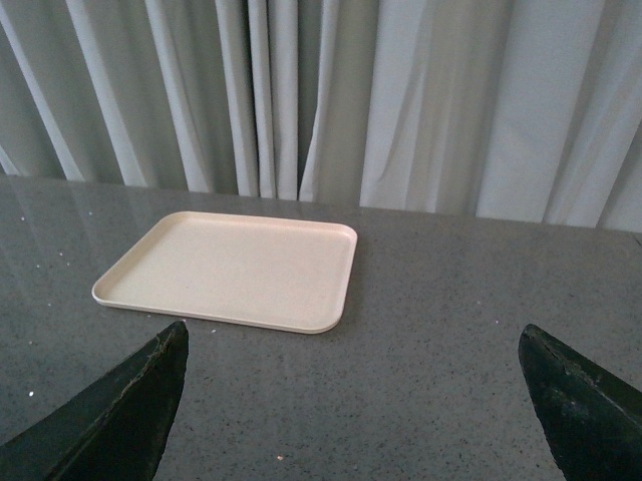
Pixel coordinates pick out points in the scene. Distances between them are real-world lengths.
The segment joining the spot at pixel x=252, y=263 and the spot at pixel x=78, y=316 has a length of 21.1 cm.
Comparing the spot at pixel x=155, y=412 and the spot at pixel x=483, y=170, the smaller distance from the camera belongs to the spot at pixel x=155, y=412.
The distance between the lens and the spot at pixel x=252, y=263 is 53.9 cm.
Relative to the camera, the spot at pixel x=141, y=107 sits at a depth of 68.1 cm.
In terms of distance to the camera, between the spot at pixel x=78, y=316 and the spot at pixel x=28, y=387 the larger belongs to the spot at pixel x=78, y=316.
